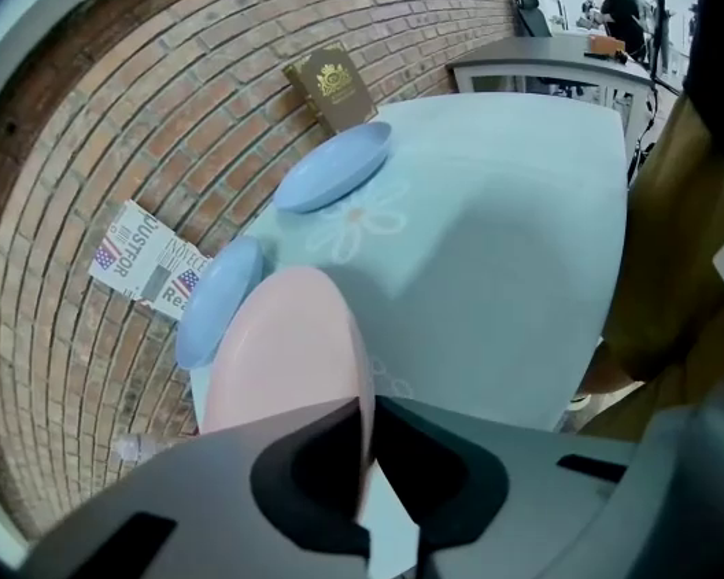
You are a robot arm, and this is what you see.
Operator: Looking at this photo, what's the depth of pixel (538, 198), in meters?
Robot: About 0.160 m
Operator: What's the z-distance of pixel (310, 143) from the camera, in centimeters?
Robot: About 50.4 cm
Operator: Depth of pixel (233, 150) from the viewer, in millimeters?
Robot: About 394 mm
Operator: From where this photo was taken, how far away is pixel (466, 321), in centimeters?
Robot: About 14.6 cm
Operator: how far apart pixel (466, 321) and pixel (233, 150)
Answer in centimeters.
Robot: About 57.3 cm
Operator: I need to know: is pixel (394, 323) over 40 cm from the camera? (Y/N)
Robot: N
